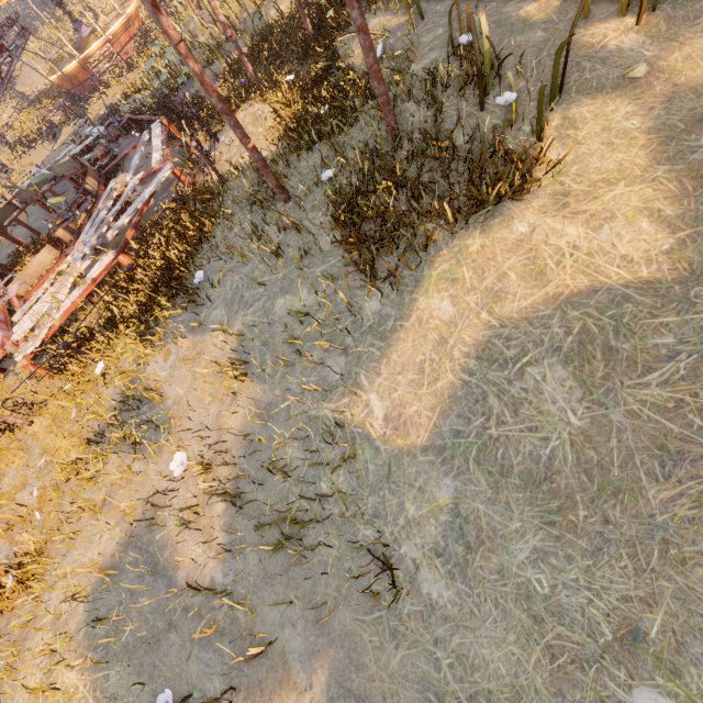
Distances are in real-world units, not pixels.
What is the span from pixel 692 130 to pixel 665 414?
3256 mm

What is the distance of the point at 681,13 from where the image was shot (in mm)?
4605

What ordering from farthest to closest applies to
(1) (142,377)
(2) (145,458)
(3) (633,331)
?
(1) (142,377) → (2) (145,458) → (3) (633,331)

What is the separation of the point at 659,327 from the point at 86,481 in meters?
7.76

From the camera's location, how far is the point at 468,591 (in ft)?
9.67

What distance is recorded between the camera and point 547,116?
4.65 meters

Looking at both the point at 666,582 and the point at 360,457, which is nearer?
the point at 666,582

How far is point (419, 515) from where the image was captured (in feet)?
11.1

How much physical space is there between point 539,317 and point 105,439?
6946 millimetres

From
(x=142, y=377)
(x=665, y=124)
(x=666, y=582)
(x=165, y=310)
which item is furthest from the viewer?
(x=165, y=310)

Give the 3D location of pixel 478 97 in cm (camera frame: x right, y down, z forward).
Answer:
(192, -386, 533)

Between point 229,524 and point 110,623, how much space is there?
6.30 ft

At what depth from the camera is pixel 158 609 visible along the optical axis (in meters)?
4.43

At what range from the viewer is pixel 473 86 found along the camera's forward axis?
5223 millimetres

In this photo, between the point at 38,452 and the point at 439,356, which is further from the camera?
the point at 38,452

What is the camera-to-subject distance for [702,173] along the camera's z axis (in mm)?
3531

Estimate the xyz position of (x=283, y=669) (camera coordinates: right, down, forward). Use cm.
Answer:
(-66, 312, 345)

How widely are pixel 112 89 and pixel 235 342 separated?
78.4 ft

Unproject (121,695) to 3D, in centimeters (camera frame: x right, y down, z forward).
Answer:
(-265, 397, 405)

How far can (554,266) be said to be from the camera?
3.74 meters

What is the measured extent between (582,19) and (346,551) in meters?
8.06

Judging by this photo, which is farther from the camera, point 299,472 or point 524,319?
point 299,472

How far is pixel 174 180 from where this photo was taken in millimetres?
11727
